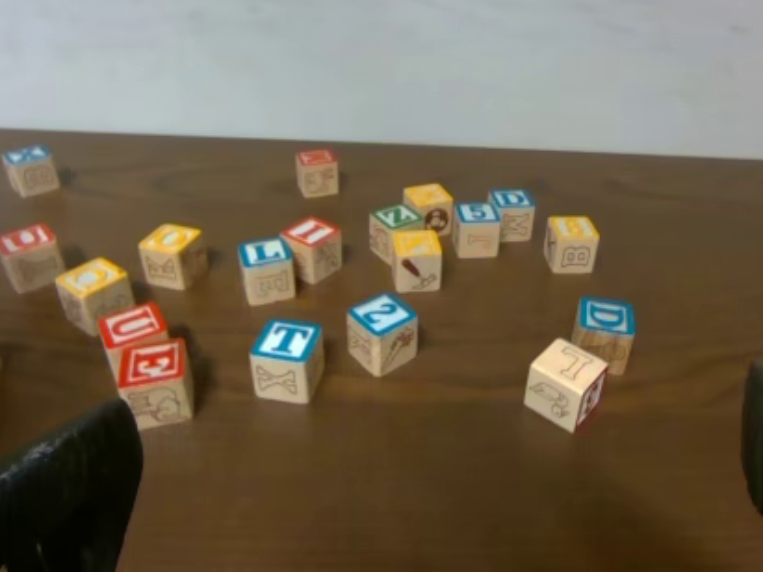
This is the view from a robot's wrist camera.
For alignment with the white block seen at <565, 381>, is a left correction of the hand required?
No.
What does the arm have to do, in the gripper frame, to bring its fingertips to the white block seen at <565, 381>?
Right: 6.3 cm, down: 12.0 cm, forward: 17.2 cm.
